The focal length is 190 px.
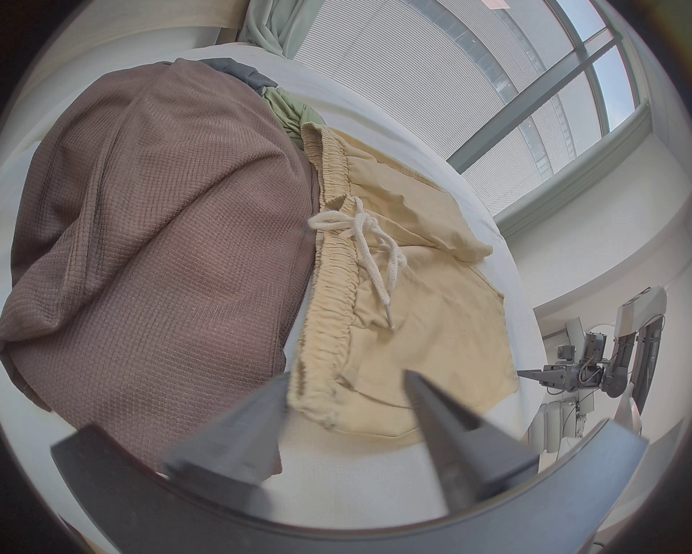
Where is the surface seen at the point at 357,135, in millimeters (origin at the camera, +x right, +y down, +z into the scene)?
(27, -298, 337)

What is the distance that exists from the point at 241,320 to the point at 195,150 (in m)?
0.11

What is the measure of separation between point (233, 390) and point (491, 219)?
1.47 m

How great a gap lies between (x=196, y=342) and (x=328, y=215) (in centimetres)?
12.7

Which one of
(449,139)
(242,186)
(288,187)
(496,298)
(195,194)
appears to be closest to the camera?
(195,194)

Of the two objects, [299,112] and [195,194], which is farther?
[299,112]

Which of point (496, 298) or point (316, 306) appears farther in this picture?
point (496, 298)

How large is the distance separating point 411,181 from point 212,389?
42.3 centimetres

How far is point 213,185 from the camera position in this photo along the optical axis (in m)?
0.10

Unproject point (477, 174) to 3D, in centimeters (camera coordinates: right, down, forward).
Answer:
(104.5, -80.6, 116.7)

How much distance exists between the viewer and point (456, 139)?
1.06 meters

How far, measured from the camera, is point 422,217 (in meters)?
0.22

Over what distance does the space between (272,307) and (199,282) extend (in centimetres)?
4.4

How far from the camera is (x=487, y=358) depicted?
0.25m

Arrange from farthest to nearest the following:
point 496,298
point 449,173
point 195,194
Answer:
point 449,173, point 496,298, point 195,194

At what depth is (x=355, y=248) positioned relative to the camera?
0.15m

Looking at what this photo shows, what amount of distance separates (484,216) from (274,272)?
1097 millimetres

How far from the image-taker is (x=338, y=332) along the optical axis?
115 millimetres

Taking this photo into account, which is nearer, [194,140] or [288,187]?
[194,140]

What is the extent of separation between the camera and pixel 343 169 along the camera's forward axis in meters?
0.19

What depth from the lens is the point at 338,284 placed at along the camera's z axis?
0.13m

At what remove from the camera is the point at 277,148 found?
0.14 m

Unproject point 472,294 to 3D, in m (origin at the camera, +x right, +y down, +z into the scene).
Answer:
(0.233, 0.032, 0.300)
